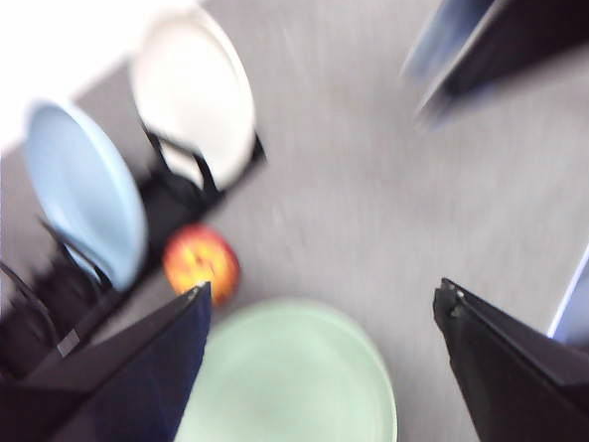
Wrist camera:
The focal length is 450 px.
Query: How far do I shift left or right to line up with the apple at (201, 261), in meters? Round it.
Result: Left: 0.12 m
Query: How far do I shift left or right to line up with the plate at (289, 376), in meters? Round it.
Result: Left: 0.03 m
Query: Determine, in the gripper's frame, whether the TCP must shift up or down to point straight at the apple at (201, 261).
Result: Down
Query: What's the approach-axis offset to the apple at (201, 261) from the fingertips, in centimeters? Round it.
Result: 27 cm
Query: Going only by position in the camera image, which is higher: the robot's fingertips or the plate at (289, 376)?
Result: The robot's fingertips
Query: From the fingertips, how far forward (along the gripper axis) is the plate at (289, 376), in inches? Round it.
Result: 8 in
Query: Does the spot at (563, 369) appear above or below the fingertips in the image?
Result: Below
